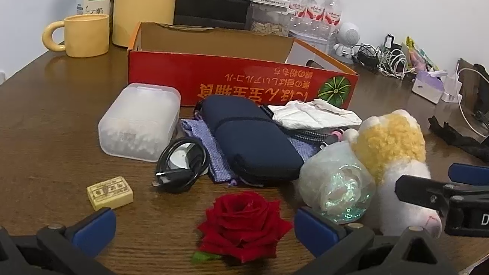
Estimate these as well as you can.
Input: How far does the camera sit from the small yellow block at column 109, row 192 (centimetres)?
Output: 20 centimetres.
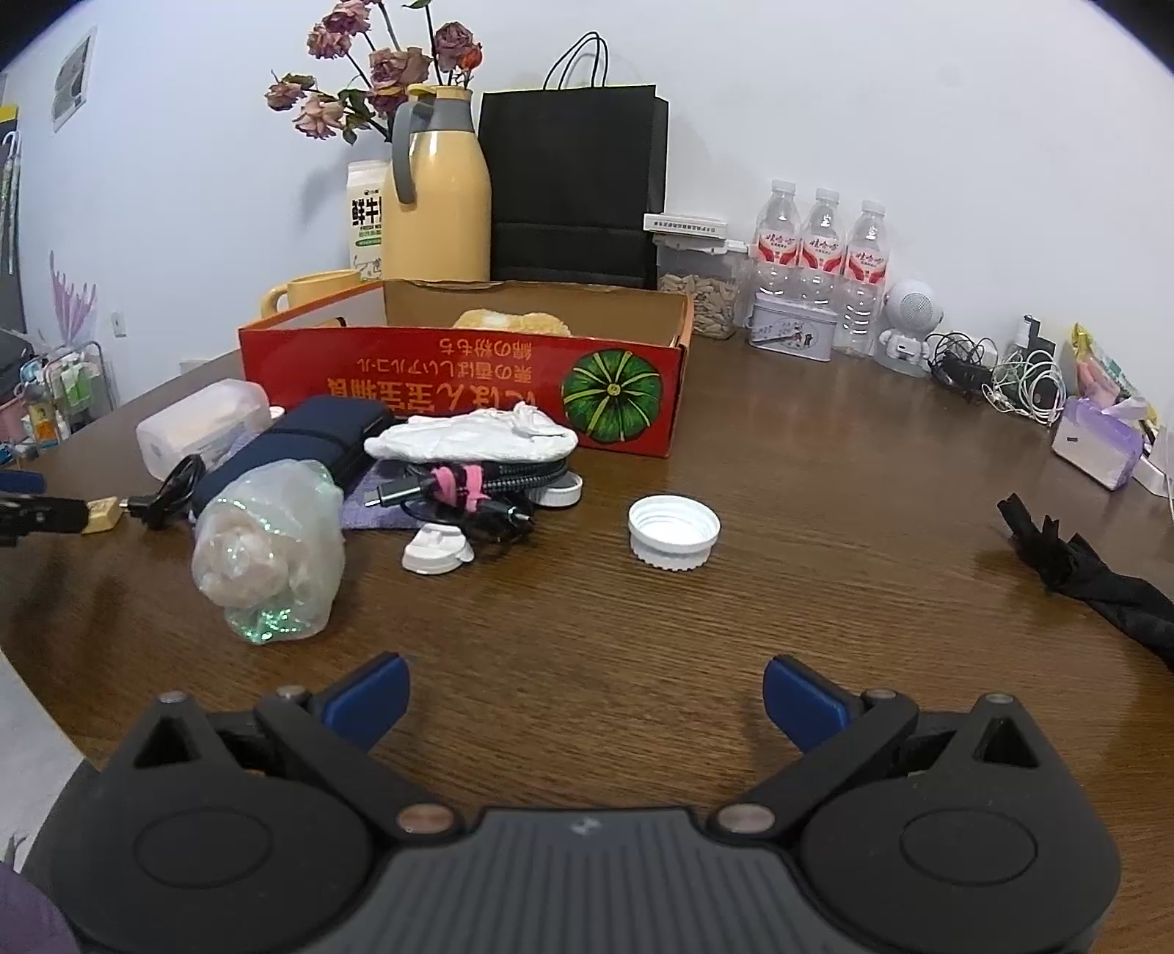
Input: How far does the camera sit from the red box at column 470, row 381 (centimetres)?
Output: 32 centimetres.
